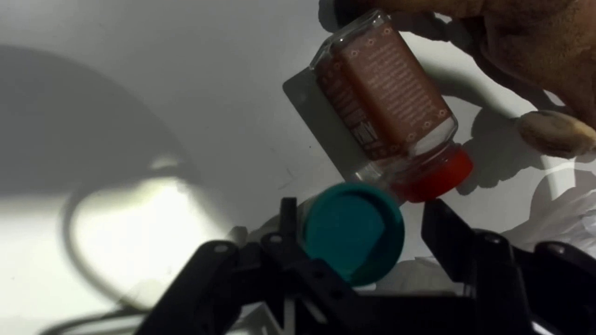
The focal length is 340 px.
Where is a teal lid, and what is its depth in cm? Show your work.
Location: (351, 232)
Opposite edges: (313, 201), (398, 259)
Size in the image = sqrt((398 - 313)**2 + (259 - 201)**2) = 103 px
Real size ~ 5.2 cm
Distance from the camera = focal length * real size / size in the image = 340 * 5.2 / 103 = 17.2 cm
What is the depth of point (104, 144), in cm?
19.7
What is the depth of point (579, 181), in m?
0.263
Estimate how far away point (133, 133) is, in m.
0.200
